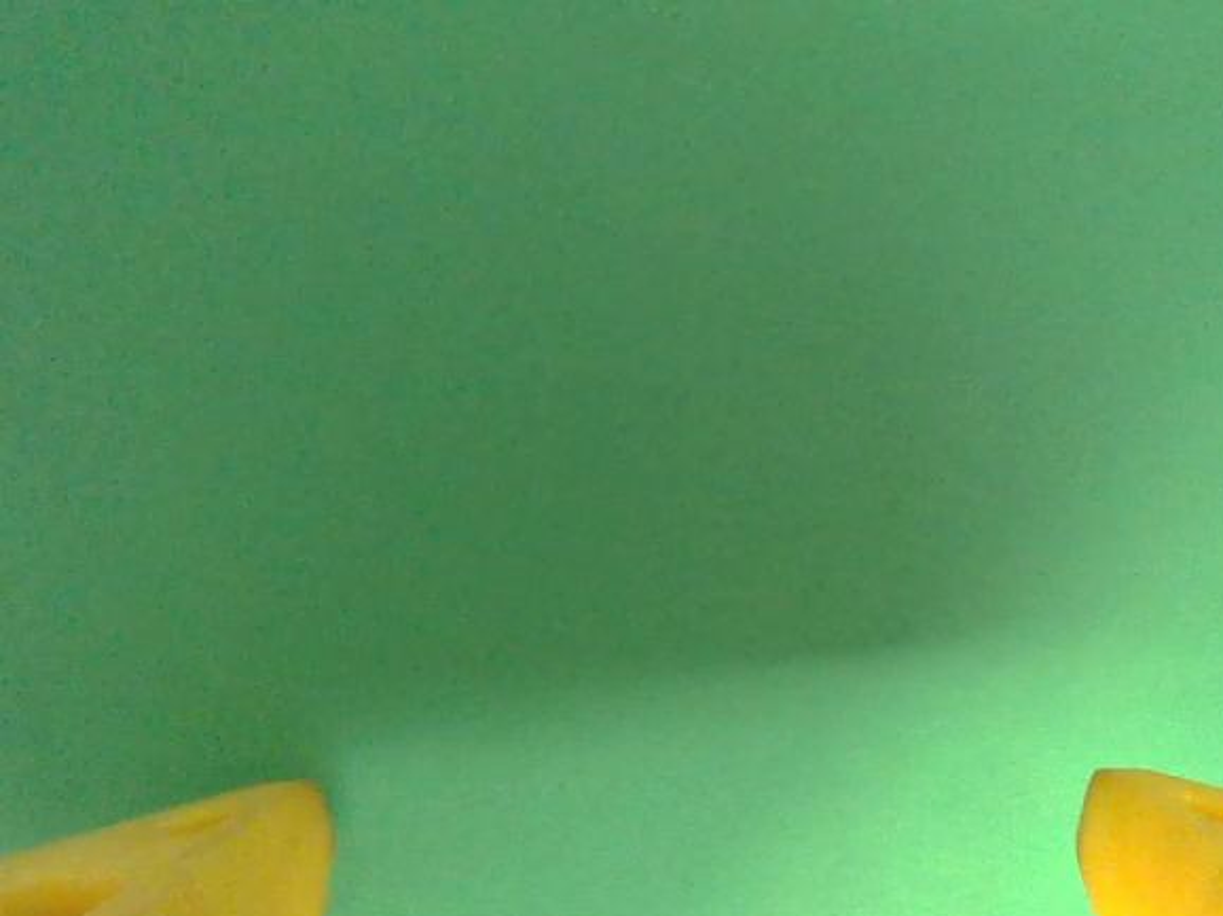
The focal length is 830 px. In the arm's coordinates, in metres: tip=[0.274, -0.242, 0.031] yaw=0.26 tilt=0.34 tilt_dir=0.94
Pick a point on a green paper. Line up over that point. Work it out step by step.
Green paper: at (688, 449)
Going straight down, the gripper lands at: (666, 749)
Gap right in the image ≈ 0.003 m
Gap up in the image ≈ 0.039 m
Image right, in the arm's axes = (cos(yaw), sin(yaw)) = (cos(0.26), sin(0.26)) = (0.966, 0.257)
Image up, in the arm's axes = (-sin(yaw), cos(yaw)) = (-0.257, 0.966)
Move = gap right × image right + gap up × image up = 0.003 × (0.966, 0.257) + 0.039 × (-0.257, 0.966) = (-0.007, 0.038) m
New position = tip + move = (0.274, -0.242) + (-0.007, 0.038) = (0.267, -0.204) m
Length of the move = √((-0.007)² + 0.038²) = 0.039 m
Lined up before the move (within 0.02 m)? 0.039 ≥ 0.02, so no
